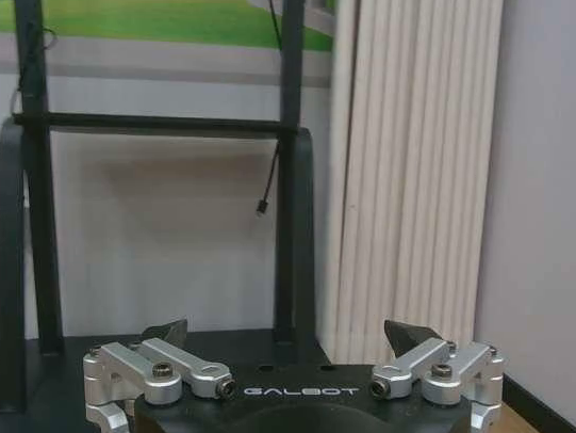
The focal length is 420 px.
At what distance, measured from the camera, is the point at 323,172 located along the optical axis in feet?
3.376

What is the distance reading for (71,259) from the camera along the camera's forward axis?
983 mm

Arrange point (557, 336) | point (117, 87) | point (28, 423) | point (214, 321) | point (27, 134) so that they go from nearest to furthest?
point (28, 423) < point (27, 134) < point (557, 336) < point (117, 87) < point (214, 321)

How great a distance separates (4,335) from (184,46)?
703 mm

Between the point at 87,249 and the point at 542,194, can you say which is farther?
the point at 87,249

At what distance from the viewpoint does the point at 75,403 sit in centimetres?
71.5

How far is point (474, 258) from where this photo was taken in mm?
1013

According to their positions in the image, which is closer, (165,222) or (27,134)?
(27,134)

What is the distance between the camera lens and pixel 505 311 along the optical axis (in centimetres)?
96.7

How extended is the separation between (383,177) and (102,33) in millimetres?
706

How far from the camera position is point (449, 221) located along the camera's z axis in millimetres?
986

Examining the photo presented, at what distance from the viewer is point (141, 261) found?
3.330 ft

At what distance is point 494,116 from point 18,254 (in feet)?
3.415

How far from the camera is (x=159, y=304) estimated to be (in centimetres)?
103.8

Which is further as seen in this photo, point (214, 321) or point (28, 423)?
point (214, 321)

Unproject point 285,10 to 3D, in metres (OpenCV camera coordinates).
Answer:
(-0.006, -0.434, 0.892)

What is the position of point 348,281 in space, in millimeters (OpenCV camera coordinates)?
(137, 149, 960)

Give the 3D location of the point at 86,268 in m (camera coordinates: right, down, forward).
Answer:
(-0.495, 0.127, 0.992)

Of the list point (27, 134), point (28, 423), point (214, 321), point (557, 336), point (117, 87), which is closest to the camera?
point (28, 423)

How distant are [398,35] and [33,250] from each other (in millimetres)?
887

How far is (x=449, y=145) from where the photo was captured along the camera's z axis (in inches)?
37.81

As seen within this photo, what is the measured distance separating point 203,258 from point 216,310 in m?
0.144

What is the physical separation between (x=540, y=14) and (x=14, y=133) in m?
1.034
